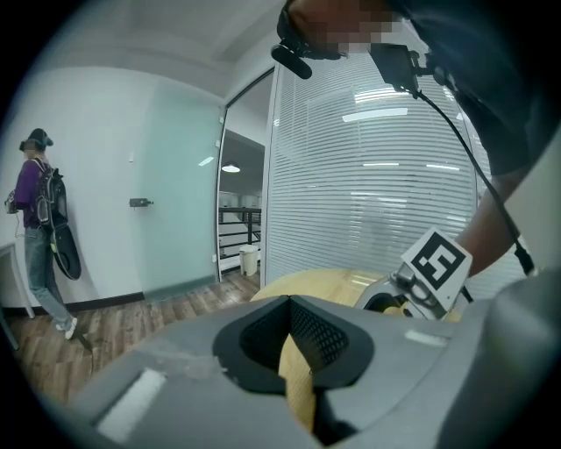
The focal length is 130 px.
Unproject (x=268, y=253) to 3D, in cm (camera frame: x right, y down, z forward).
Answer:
(-10.2, 20.4, 92.3)

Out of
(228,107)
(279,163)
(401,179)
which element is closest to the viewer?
(401,179)

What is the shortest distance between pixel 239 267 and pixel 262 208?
1503 millimetres

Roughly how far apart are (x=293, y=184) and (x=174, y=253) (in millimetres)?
1401

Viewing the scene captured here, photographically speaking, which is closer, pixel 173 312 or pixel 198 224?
pixel 173 312

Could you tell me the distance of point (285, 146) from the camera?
0.787 meters

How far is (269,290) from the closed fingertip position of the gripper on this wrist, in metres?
0.331

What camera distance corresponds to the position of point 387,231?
0.492 m

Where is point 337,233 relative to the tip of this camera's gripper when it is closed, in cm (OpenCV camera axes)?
(26.4, -1.1, 52.9)

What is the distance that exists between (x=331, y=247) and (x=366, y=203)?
277 mm

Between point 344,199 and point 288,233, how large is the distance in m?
0.382

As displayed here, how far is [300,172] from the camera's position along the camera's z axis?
0.742m

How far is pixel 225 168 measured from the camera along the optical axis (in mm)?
1727

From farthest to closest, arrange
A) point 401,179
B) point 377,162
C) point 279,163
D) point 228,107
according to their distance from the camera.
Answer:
point 228,107
point 279,163
point 377,162
point 401,179

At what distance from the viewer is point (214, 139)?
131.5 cm

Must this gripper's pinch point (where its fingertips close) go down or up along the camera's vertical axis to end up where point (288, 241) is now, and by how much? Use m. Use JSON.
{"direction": "down", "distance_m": 0.049}

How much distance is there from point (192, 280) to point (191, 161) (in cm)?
136.1

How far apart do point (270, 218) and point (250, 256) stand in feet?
3.601

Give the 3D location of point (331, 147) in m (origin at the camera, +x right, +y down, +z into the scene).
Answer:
(0.257, -0.410, 0.618)

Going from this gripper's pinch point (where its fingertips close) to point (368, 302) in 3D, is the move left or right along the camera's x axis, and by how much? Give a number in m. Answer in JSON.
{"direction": "right", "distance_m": 0.146}

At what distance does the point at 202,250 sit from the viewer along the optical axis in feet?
4.655

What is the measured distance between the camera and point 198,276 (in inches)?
55.25

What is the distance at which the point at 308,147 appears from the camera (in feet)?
2.293

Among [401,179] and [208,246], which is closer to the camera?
[401,179]

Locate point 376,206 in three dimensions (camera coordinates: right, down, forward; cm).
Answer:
(41.7, -8.4, 51.7)

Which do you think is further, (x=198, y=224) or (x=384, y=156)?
(x=198, y=224)

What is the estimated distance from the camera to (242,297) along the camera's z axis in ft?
4.472
